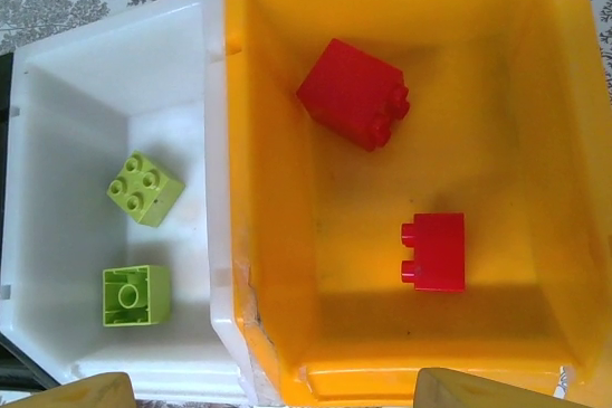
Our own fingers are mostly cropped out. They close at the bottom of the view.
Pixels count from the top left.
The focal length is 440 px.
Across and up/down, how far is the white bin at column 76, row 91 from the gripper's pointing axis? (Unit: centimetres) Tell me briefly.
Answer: It's 10.6 cm left and 3.7 cm up.
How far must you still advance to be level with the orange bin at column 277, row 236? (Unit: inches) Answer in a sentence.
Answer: The fingertips would come level with the orange bin at column 277, row 236 after a forward move of 3.6 in.
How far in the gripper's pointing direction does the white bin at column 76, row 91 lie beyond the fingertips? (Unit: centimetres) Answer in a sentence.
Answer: For the fingertips to be even with the white bin at column 76, row 91, the arm must advance 17.8 cm.
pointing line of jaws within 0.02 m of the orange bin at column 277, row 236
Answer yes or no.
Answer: Yes.
